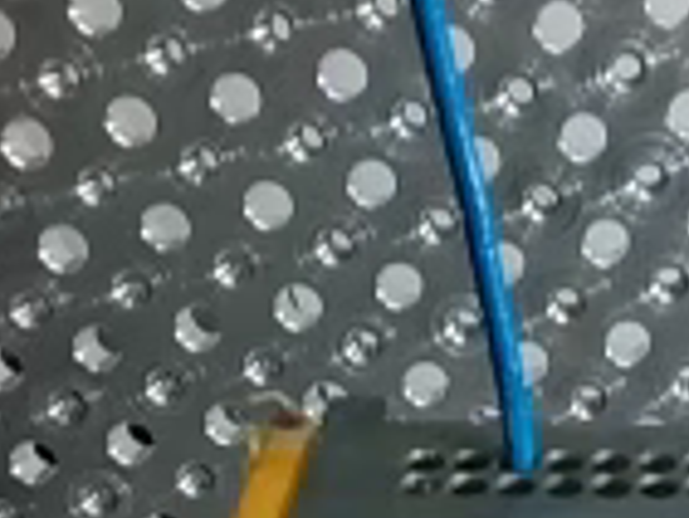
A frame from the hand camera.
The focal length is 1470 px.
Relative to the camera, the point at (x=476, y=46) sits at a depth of 29.4 cm.
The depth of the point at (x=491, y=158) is 29.7 cm.
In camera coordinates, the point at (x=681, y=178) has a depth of 29.4 cm.
